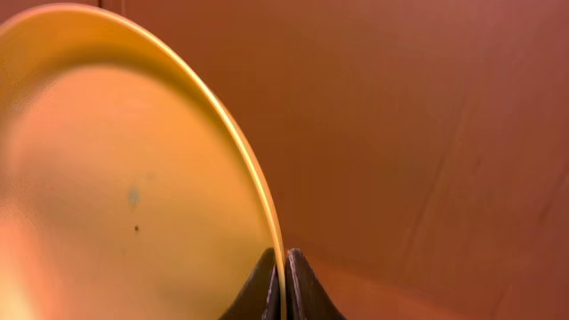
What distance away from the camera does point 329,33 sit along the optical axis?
427mm

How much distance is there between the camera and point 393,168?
45.2 cm

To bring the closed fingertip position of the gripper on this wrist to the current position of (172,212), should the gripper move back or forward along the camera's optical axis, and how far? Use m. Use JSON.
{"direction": "forward", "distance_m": 0.028}

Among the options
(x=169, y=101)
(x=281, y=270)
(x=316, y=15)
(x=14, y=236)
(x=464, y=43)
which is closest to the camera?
(x=281, y=270)

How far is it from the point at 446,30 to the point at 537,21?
0.094 meters

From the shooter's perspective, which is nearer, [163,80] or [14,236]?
[163,80]

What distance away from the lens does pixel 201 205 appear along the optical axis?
0.390 ft

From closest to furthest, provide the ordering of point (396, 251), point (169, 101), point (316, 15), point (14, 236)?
1. point (169, 101)
2. point (14, 236)
3. point (316, 15)
4. point (396, 251)

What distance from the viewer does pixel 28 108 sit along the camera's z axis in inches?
5.69

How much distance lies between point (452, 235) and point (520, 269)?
0.337ft

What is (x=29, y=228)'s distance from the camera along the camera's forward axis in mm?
154

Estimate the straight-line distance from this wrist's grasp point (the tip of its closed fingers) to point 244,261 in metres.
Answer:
0.023

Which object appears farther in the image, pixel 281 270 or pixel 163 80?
pixel 163 80

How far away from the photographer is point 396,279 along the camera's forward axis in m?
0.478

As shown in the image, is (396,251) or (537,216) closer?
(537,216)

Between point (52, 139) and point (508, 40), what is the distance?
18.47 inches

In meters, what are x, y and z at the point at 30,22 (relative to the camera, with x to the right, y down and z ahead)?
(-0.110, -0.060, 0.126)

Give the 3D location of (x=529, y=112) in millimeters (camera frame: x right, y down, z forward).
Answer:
(318, -60, 367)

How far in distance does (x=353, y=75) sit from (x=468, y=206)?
262 mm

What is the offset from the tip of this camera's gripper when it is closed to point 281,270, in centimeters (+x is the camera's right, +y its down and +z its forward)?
(0.0, -0.3, -1.2)

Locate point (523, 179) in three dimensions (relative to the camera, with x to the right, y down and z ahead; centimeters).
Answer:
(33.0, 2.8, 39.1)

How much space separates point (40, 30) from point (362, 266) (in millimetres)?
507

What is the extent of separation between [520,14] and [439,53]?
91mm

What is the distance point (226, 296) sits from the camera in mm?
115

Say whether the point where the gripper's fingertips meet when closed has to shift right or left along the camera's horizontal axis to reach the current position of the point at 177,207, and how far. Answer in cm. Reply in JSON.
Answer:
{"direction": "left", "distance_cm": 4.4}

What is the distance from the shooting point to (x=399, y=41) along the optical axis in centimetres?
39.8

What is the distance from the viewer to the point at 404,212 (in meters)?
0.465
